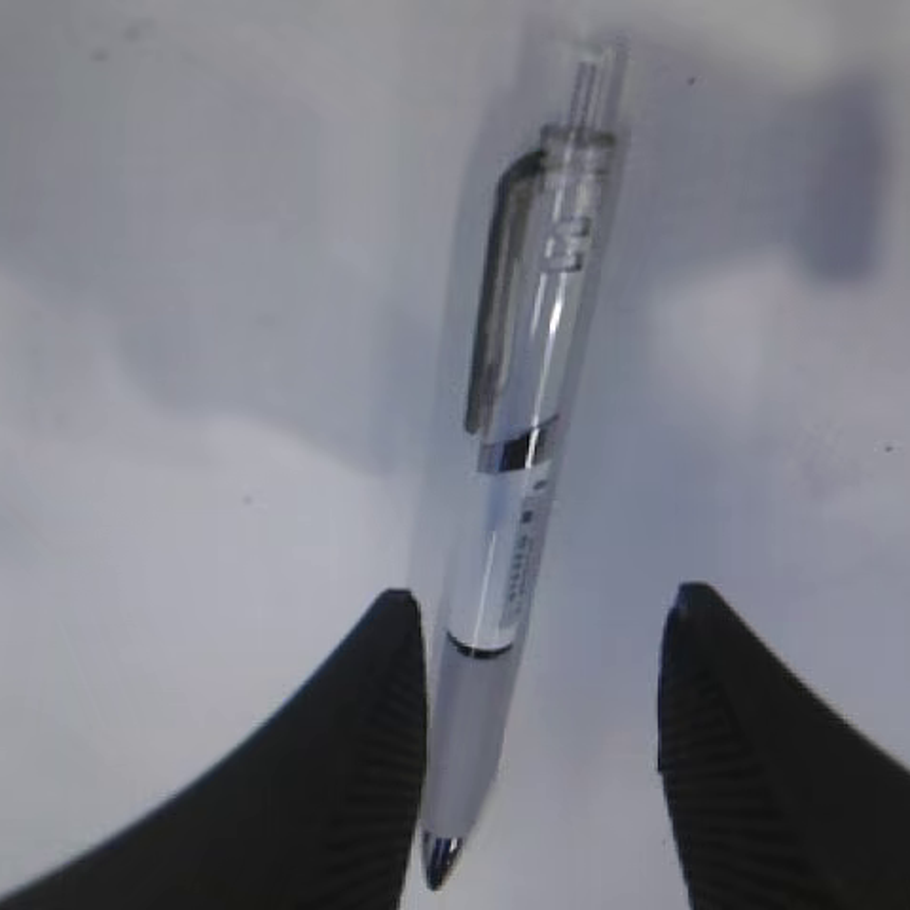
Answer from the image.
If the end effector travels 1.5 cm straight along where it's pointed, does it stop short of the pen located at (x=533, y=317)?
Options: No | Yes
Yes

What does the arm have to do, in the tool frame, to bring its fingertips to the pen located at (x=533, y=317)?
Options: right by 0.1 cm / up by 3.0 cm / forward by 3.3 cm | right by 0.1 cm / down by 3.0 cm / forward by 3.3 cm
right by 0.1 cm / up by 3.0 cm / forward by 3.3 cm

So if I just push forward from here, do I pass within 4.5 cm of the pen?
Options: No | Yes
Yes

